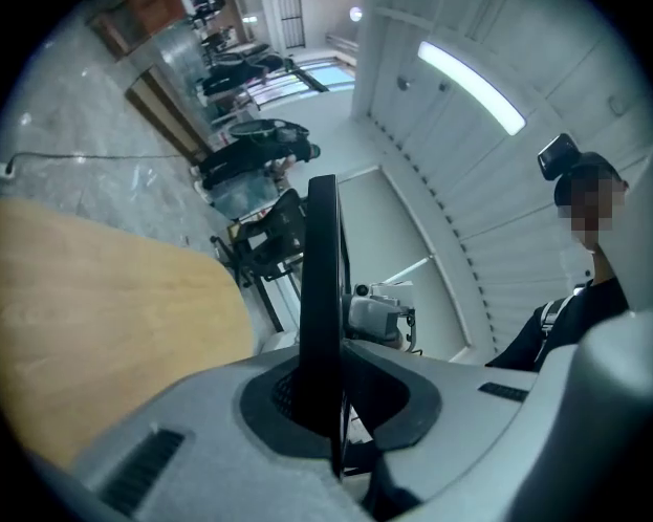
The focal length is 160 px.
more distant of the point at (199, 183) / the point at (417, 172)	point at (417, 172)
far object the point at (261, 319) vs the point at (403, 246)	point at (403, 246)
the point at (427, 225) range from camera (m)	2.11
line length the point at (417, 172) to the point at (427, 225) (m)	0.88
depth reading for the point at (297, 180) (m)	2.20
